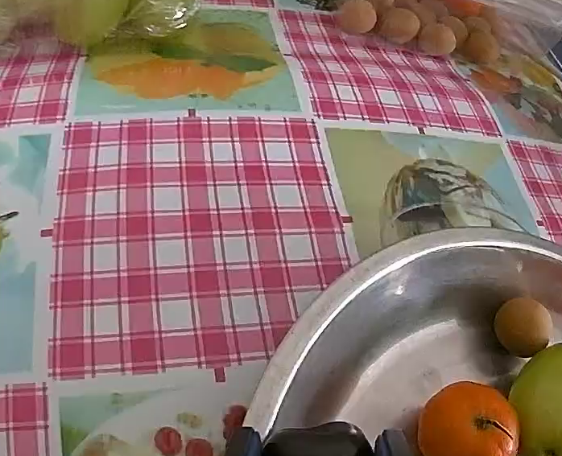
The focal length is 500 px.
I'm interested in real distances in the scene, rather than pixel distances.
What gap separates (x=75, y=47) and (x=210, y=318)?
0.18 m

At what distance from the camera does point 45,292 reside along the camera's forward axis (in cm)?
17.2

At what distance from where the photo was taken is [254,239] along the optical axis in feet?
0.67

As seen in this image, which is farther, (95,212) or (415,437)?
(95,212)

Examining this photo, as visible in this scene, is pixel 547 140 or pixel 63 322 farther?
pixel 547 140

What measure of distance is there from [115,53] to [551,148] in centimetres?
27.8

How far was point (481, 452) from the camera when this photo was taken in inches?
5.55

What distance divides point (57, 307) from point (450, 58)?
0.31 meters

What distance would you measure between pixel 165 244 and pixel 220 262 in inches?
0.92

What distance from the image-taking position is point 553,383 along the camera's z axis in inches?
6.23

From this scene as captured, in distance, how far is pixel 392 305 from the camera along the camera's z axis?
0.582ft

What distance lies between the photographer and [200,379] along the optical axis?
0.543 ft

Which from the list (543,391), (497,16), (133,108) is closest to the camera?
(543,391)

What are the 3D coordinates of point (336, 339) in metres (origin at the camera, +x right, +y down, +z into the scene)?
(0.018, 0.036, 0.157)

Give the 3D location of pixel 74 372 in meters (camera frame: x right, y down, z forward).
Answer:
(-0.073, 0.048, 0.157)

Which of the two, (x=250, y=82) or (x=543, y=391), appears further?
(x=250, y=82)

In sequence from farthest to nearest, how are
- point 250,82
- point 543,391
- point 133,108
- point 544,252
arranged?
1. point 250,82
2. point 133,108
3. point 544,252
4. point 543,391

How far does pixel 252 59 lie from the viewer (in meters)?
0.27

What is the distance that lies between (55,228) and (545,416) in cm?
20.3

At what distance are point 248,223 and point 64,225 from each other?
0.252 ft

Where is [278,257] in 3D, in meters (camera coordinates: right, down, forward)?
(-0.001, 0.012, 0.202)

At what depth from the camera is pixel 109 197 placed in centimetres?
20.1

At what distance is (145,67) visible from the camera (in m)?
0.25
